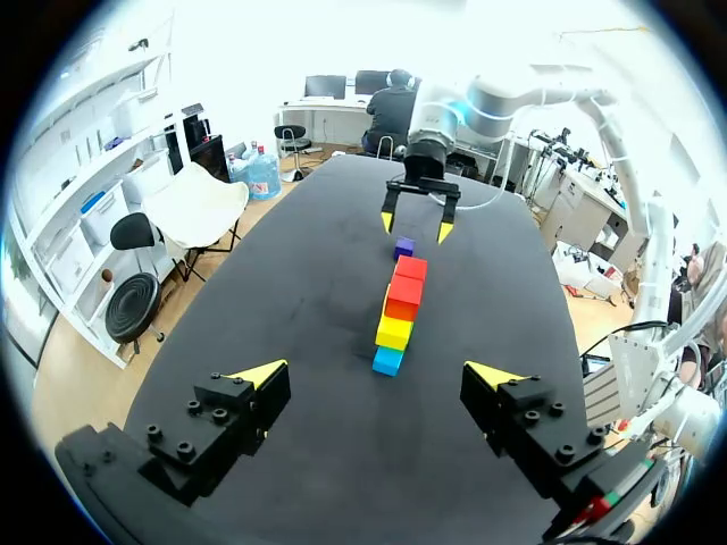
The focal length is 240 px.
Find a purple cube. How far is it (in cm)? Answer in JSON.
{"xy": [404, 244], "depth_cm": 41.9}
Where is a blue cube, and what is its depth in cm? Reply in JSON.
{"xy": [387, 360], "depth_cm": 26.4}
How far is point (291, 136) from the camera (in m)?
1.787
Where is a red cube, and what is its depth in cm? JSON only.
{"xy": [404, 290], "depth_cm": 22.3}
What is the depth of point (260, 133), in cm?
203.8
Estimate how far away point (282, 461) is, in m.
0.192
